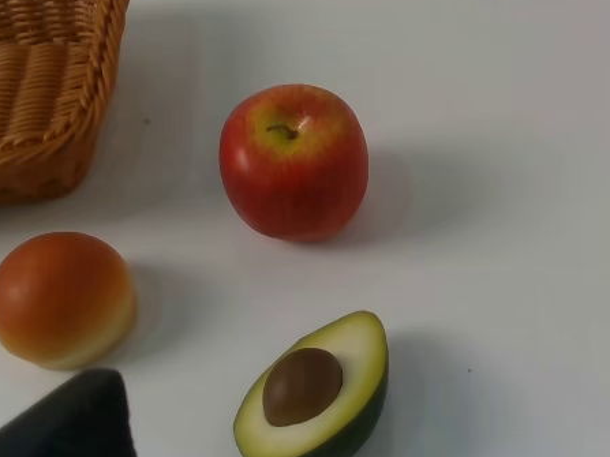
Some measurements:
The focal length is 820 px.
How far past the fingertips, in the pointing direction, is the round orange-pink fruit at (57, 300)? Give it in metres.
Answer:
0.238 m.
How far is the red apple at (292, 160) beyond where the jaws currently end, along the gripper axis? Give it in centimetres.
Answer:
28.9 cm.
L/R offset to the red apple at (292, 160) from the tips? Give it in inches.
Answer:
Left 2.7 in.
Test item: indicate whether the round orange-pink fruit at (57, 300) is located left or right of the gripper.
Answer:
Left.
